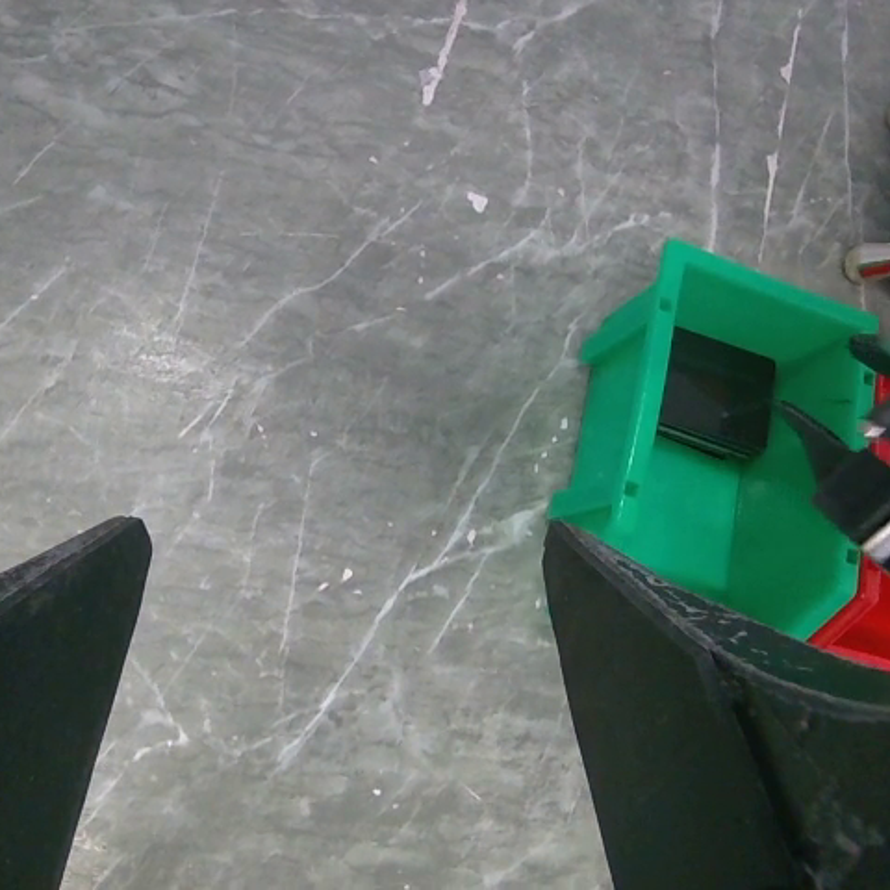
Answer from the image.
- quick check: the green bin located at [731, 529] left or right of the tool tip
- Easy: right.
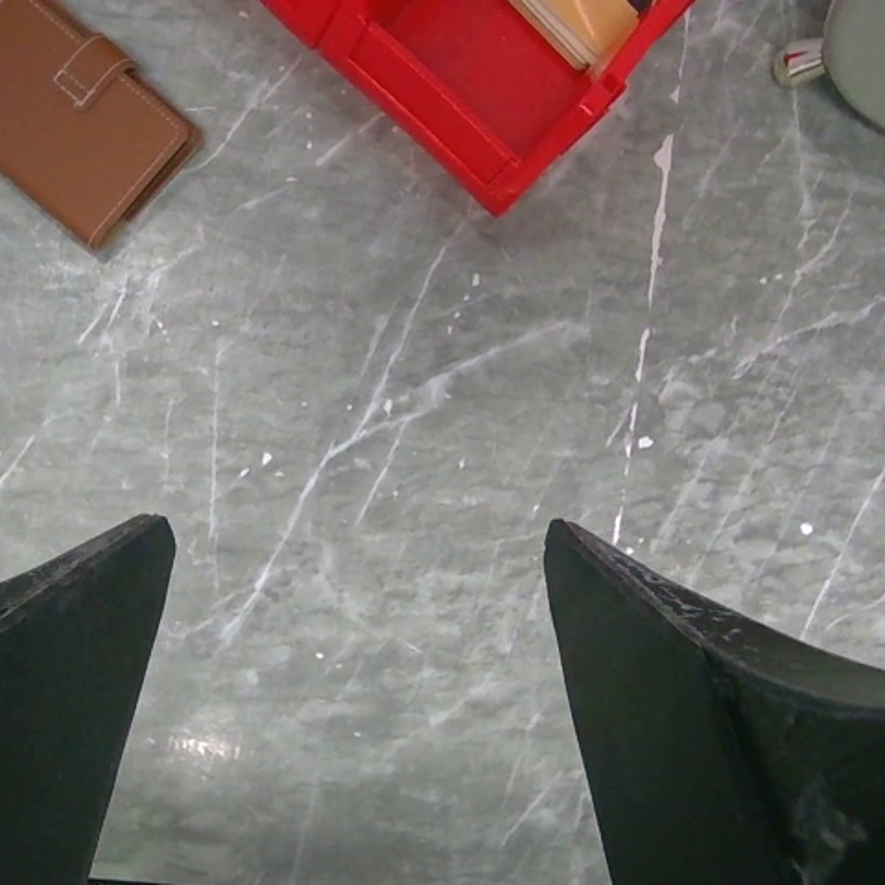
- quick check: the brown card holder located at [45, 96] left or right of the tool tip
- Easy: left.
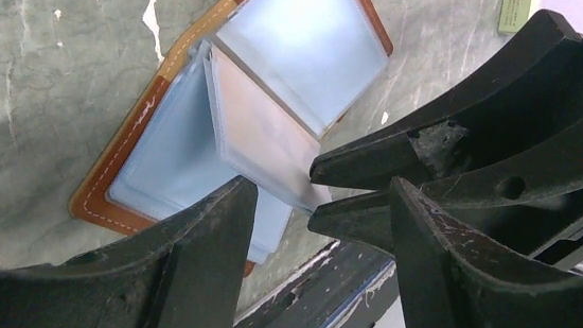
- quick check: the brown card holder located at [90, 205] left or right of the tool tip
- Easy: left.
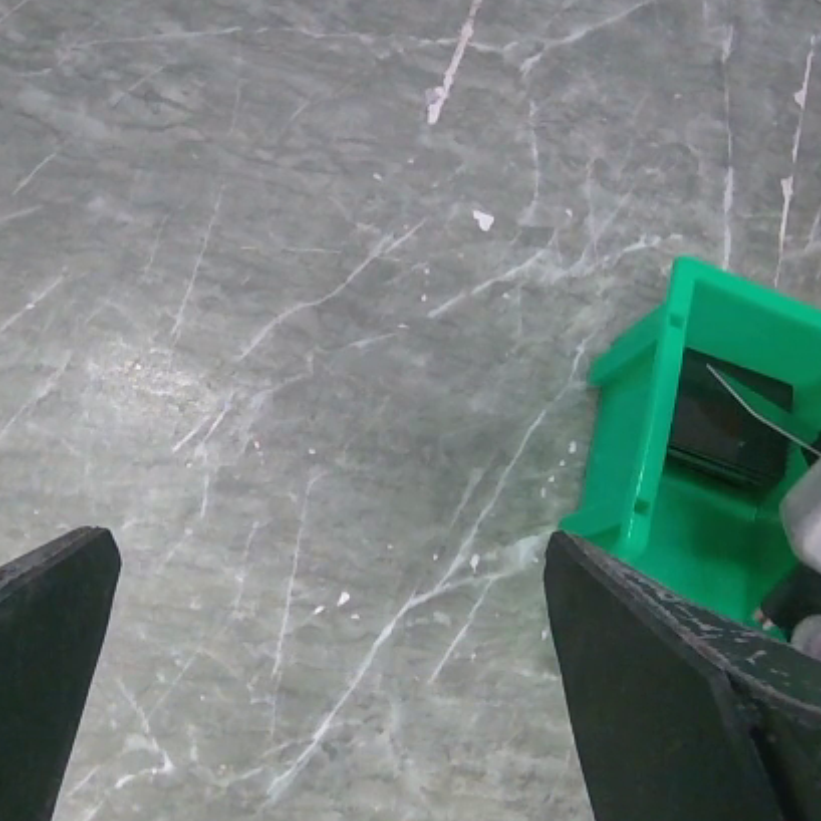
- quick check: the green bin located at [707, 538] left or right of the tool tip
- Easy: right.
